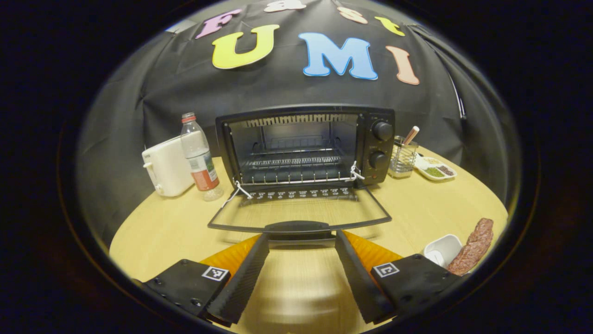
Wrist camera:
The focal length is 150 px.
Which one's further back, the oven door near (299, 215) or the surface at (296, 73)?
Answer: The surface at (296, 73).
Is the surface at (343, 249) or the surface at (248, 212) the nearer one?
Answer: The surface at (343, 249).
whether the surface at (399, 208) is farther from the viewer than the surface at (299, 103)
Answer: No.
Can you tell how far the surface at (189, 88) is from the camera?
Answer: 18.1 inches.
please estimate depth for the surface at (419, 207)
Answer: 8.8 inches.
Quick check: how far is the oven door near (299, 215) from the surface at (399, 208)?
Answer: 8.1 inches.
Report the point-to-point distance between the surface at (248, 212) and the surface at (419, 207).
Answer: 14.5 inches.
